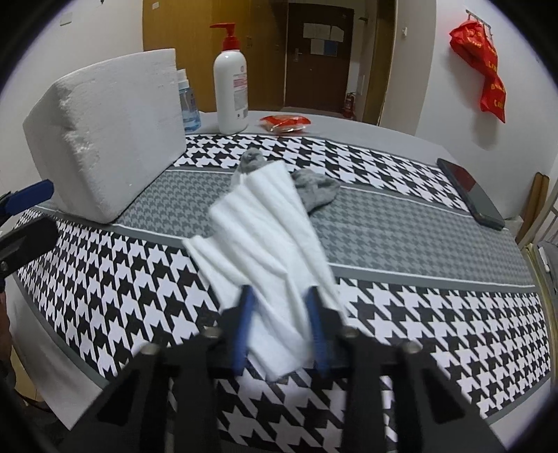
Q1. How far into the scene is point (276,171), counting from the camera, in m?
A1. 0.144 m

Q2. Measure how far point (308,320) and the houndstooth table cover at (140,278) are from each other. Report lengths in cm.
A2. 12.5 cm

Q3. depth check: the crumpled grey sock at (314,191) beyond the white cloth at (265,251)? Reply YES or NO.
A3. YES

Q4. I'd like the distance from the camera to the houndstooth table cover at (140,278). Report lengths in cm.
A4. 13.5 cm

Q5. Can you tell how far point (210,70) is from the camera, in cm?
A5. 99.7 cm

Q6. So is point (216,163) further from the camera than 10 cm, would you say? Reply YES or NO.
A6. YES

